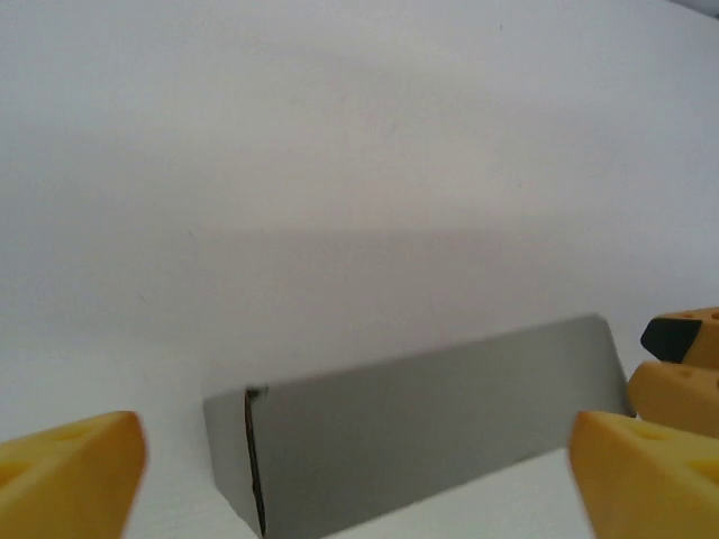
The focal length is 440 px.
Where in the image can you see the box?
(426,434)

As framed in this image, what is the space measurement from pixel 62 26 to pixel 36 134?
0.210 ft

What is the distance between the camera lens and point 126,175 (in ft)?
0.713

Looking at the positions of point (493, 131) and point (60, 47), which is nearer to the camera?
point (60, 47)

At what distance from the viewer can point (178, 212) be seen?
22.3 centimetres

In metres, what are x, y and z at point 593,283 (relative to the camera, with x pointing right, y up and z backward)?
(0.179, -0.010, -0.329)

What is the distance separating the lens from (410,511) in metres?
0.227

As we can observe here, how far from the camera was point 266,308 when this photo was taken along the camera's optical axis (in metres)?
0.227

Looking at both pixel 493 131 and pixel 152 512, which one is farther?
pixel 493 131

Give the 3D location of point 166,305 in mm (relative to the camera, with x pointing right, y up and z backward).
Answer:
(-90, -17, -209)

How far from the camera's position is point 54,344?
7.36 inches

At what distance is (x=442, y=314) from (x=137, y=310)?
16.7cm

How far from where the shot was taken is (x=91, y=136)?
0.709 feet

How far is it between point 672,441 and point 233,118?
0.795 feet

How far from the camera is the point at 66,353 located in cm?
18.8

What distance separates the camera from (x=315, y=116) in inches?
10.68

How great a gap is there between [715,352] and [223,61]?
0.285 m
